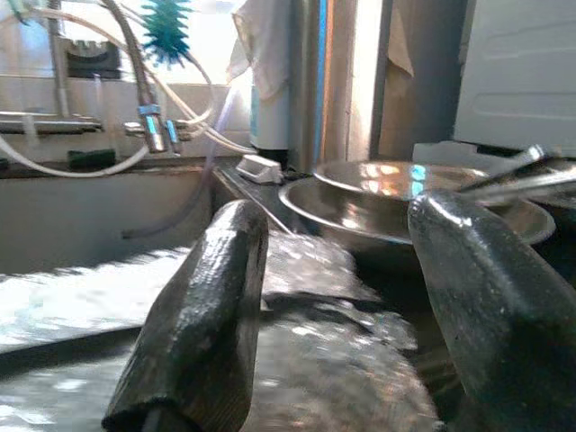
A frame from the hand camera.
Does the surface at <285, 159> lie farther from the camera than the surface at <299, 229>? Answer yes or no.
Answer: Yes
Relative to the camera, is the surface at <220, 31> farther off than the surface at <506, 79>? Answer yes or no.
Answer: Yes
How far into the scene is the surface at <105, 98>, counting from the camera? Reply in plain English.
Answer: From where the picture was taken, the surface at <105, 98> is about 552 mm away.
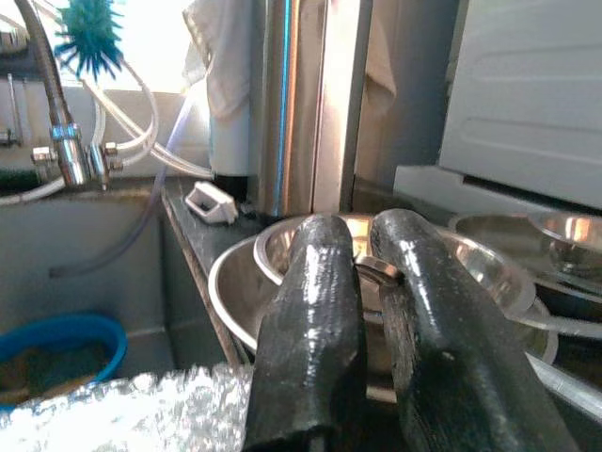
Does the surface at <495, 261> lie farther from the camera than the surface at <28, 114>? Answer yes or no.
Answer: No
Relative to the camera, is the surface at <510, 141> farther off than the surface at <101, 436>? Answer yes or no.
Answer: Yes
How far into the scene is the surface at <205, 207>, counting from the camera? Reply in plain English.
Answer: From where the picture was taken, the surface at <205, 207> is about 418 mm away.
